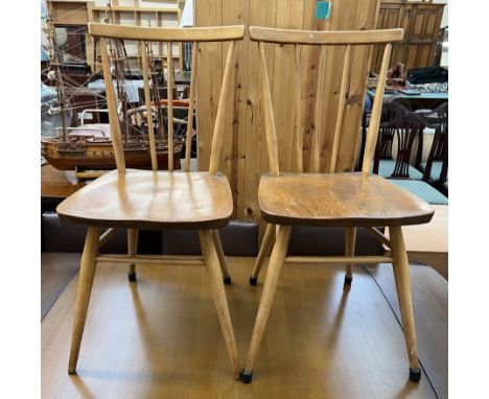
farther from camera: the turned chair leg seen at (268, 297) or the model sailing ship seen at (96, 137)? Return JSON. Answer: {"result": "model sailing ship"}
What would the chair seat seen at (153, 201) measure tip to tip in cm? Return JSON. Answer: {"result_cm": 37.6}
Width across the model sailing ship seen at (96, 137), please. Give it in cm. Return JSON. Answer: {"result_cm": 63.7}
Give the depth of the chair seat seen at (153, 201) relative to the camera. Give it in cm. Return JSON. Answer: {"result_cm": 105.5}
